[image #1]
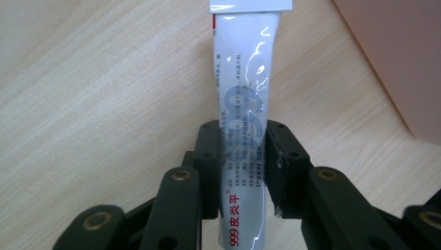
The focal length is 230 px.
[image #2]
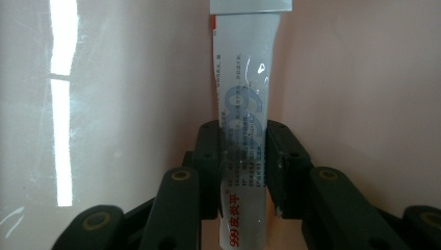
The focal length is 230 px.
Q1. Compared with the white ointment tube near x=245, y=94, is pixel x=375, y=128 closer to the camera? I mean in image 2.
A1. no

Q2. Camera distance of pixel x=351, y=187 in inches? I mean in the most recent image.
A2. 2.6 inches

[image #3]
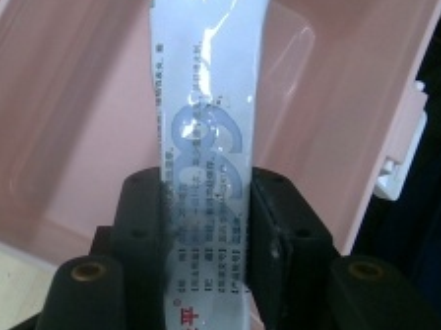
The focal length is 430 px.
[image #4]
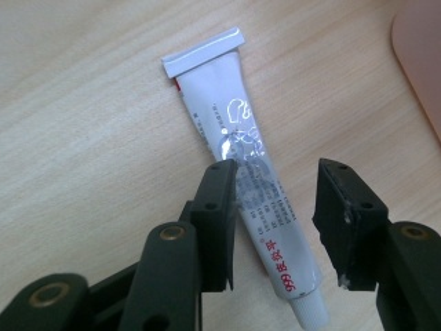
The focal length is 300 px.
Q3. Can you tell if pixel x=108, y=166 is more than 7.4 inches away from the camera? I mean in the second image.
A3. no

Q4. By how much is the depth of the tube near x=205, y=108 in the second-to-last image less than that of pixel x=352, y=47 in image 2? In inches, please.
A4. 2.3 inches

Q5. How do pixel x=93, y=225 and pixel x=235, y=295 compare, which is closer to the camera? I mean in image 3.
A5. pixel x=235, y=295

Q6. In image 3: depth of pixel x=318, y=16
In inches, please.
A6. 12.2 inches

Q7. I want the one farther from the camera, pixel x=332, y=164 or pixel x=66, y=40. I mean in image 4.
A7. pixel x=66, y=40

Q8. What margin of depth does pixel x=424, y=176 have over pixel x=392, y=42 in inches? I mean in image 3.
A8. 6.8 inches

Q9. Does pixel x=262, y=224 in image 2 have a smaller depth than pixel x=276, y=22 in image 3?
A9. yes

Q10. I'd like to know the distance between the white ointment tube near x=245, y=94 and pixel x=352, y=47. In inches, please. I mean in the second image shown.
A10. 4.2 inches

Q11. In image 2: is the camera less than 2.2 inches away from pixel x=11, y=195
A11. no

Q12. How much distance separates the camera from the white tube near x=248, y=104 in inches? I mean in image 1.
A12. 3.5 inches

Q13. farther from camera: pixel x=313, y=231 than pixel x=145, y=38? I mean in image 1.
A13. no

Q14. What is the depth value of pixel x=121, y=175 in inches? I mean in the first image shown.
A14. 4.8 inches

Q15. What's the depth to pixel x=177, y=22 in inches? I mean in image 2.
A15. 4.3 inches

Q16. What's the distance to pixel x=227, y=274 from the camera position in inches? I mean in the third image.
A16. 3.8 inches

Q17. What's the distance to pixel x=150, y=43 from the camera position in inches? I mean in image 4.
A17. 5.0 inches

